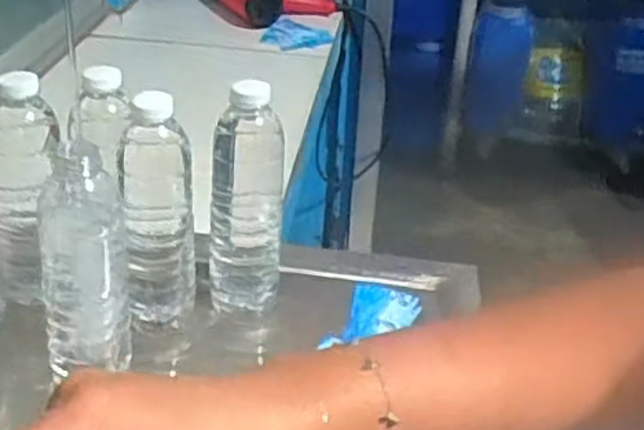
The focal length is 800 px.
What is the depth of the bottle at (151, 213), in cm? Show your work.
Edge pixels: (153, 89), (165, 371)
Real span: about 22.6 cm
Apparent span = sqrt((165 - 153)^2 + (371 - 89)^2) = 282 px
Depth = focal length * real span / apparent span = 800 * 22.6 / 282 = 64.1 cm
